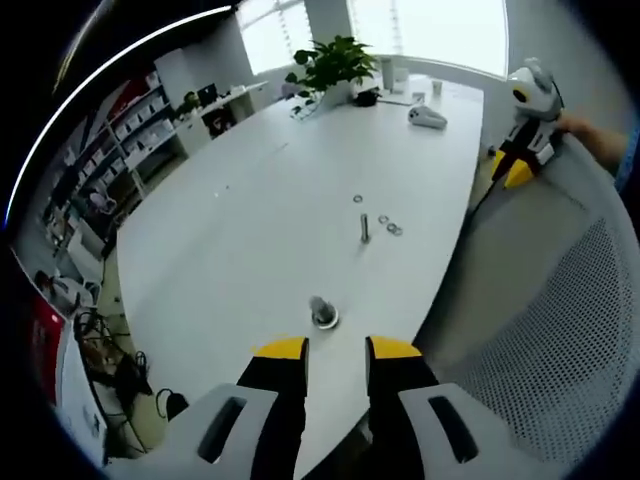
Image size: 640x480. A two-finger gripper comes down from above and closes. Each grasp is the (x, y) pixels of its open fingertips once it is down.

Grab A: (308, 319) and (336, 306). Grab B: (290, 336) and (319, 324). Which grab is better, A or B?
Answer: A

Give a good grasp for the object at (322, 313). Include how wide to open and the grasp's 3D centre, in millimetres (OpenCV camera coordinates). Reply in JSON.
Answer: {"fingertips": [[306, 322], [338, 302]], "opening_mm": 49, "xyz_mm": [-12, 89, 263]}

